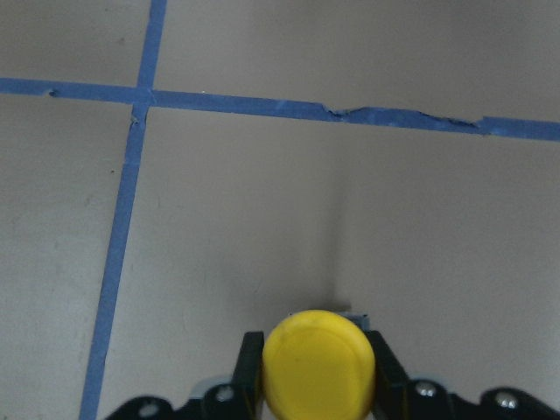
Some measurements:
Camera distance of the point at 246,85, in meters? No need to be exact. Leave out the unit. 0.23
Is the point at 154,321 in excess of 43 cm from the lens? No
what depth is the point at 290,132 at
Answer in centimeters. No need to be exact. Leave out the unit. 22
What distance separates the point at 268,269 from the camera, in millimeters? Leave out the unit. 216
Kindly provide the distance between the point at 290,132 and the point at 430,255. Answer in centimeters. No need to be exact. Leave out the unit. 10
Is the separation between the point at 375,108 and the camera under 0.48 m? Yes
